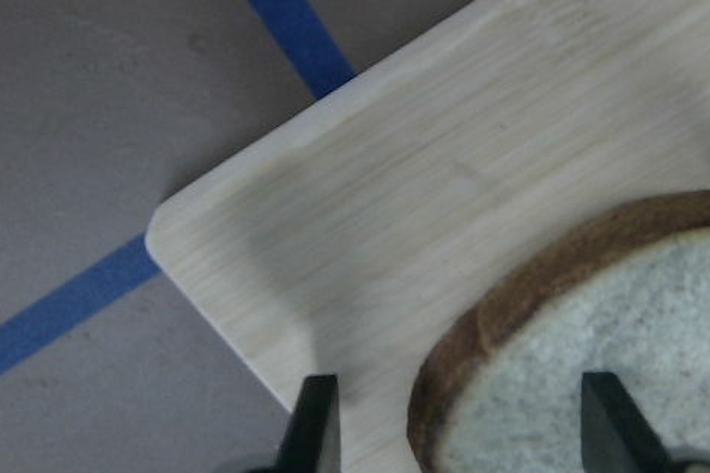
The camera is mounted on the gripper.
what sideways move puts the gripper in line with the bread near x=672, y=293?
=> right by 4.3 centimeters
